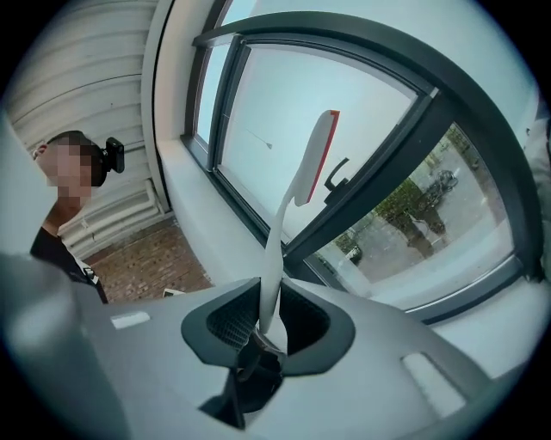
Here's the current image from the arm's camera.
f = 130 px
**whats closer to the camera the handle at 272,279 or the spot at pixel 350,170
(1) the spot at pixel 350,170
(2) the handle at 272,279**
(2) the handle at 272,279

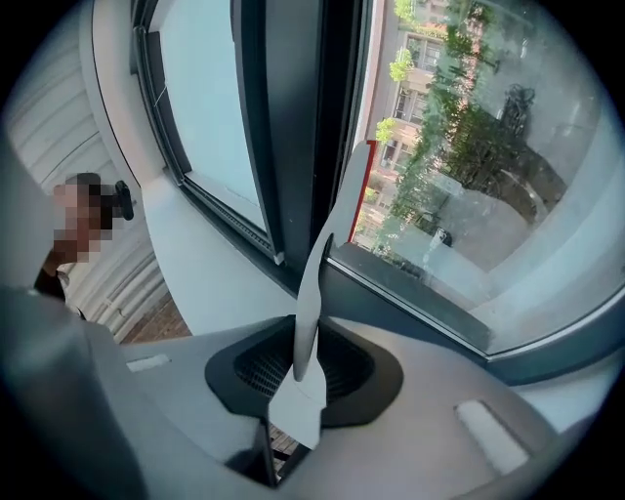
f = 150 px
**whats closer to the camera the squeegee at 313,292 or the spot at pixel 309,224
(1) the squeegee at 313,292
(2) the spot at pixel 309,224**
(1) the squeegee at 313,292

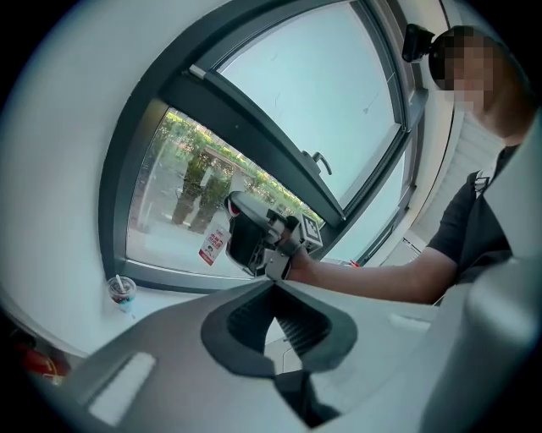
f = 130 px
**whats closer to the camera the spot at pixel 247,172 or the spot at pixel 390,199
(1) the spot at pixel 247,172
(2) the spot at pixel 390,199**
(1) the spot at pixel 247,172

